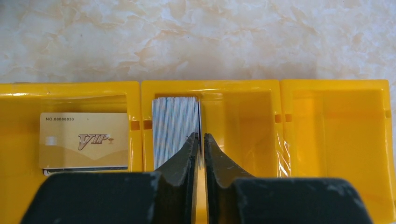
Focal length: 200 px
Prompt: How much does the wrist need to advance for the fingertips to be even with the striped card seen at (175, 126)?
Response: 0.9 cm

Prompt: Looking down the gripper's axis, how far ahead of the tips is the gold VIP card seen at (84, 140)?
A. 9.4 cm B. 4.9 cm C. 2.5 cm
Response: C.

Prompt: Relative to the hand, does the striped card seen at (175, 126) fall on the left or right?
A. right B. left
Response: B.

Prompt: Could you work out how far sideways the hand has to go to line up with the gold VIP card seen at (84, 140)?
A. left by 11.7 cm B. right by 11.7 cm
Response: A.

